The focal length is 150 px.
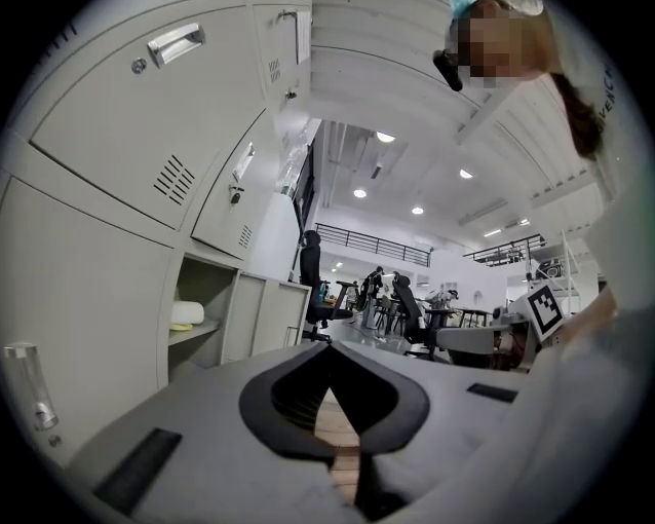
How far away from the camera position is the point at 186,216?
22.5 cm

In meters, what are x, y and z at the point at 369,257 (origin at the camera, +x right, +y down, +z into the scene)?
(1.625, -0.181, 5.945)

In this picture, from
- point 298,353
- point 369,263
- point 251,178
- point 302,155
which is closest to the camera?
point 298,353

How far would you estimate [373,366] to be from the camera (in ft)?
0.223

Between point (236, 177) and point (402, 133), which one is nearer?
point (236, 177)

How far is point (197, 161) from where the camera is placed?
20.8cm

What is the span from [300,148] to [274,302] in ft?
3.165

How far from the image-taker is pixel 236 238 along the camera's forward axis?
1.354ft

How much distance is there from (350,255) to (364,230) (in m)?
1.187

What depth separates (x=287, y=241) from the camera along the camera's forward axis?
827 millimetres

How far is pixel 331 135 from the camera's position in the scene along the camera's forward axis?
3.662 metres

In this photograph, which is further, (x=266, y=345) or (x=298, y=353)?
(x=266, y=345)

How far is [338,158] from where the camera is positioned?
4.501 metres

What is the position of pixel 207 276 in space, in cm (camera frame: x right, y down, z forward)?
(-45.1, 5.6, 50.2)

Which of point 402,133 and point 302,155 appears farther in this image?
point 402,133

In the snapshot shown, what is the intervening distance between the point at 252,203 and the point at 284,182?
1.324ft

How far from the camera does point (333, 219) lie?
6.131 metres

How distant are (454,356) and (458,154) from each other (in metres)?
2.227

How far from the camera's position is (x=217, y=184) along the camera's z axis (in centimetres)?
27.7

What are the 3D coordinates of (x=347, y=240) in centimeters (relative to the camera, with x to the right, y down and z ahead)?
(78.1, -82.4, 599.1)

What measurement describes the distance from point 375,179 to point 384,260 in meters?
3.085

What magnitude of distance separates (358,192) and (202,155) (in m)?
6.356

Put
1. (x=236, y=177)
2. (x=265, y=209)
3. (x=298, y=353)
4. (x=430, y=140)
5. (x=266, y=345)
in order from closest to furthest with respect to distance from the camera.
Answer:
(x=298, y=353)
(x=236, y=177)
(x=266, y=345)
(x=265, y=209)
(x=430, y=140)
